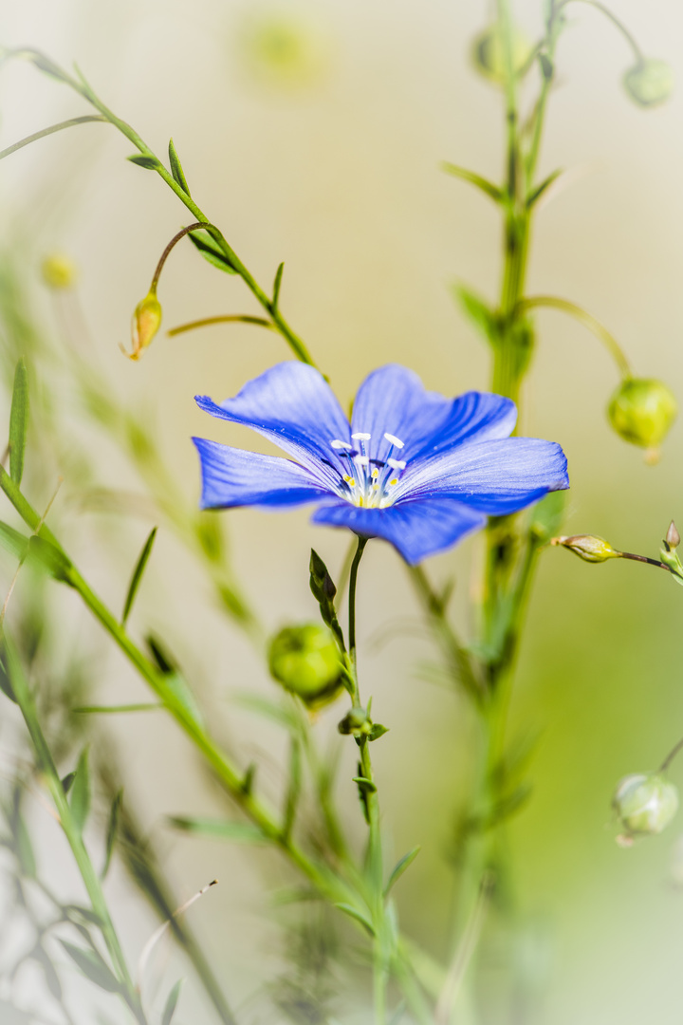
Query: What is the Euclidean distance between the blue petal near x=408, y=525 and the blue-veined petal near x=489, y=475?
Result: 1.0 centimeters
Query: What is the Euclidean distance between the green seed pod near x=306, y=663 and the green leaf near x=18, y=422?
1: 3.1 centimeters
2: 1.5 centimeters
Result: 1
Query: What is the Euclidean distance between the surface at x=494, y=578 and the surface at x=271, y=400?
1: 1.6 centimeters
2: 3.1 centimeters
Result: 2
